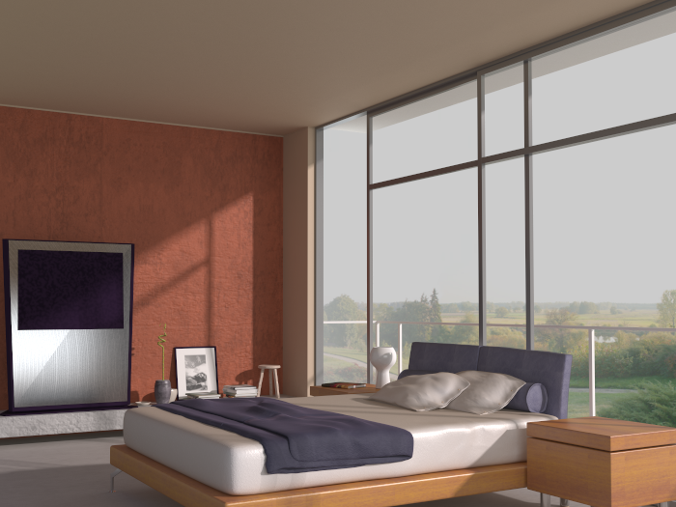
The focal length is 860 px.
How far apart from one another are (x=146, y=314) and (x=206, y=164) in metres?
1.72

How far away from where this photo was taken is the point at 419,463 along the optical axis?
469 centimetres

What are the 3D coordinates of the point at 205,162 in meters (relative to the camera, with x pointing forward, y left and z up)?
(9.16, 1.42, 0.97)

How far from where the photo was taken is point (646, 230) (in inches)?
977

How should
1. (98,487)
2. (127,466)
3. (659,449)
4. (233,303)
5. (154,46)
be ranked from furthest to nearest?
(233,303), (154,46), (98,487), (127,466), (659,449)

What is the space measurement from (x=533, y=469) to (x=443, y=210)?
2111cm

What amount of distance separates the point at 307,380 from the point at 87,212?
9.24 ft

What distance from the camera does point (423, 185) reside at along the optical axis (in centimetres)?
2592

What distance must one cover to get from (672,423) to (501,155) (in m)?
20.4

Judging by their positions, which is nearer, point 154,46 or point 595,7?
point 595,7

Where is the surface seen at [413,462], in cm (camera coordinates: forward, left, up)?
(467, -42, -114)

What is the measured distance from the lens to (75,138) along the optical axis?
8479 mm

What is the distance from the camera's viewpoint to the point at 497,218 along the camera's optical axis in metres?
25.5

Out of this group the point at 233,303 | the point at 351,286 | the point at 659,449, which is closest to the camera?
the point at 659,449

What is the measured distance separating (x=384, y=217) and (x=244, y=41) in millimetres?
19940

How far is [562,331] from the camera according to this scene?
82.0 ft

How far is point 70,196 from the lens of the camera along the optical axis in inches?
331

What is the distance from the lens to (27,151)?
823 centimetres

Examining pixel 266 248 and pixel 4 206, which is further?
pixel 266 248

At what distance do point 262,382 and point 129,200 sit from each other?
95.6 inches

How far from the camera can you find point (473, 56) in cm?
661

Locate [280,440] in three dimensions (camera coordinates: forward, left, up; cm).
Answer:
(429, 29, -94)

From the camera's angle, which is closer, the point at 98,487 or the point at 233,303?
the point at 98,487
